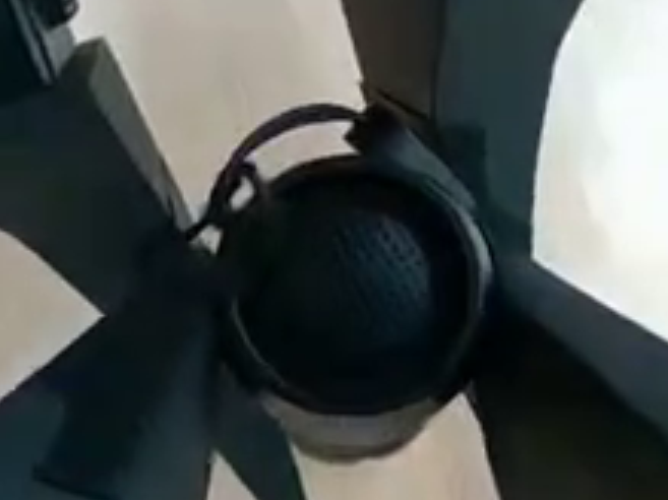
Q: I need to know which is nearer the camera, pixel 157,221 or pixel 395,461.
Options: pixel 157,221 | pixel 395,461
A: pixel 157,221
Q: I need to know which is nearer the camera, pixel 556,138 or pixel 300,187.
Options: pixel 556,138 | pixel 300,187
A: pixel 300,187
Q: I need to know which is nearer the camera, pixel 260,434 or pixel 422,251.
Options: pixel 260,434 | pixel 422,251
A: pixel 422,251
Q: Distance, pixel 395,461 to pixel 260,434?
Options: 131 mm | 244 mm | 70 mm | 38 mm
A: 70 mm
Q: How far from the camera would you say pixel 559,407 is?
Options: 202 mm | 85 mm | 131 mm
A: 85 mm
Q: Using depth, how far is pixel 556,138 from pixel 559,407?
Options: 293 mm | 135 mm
A: 135 mm
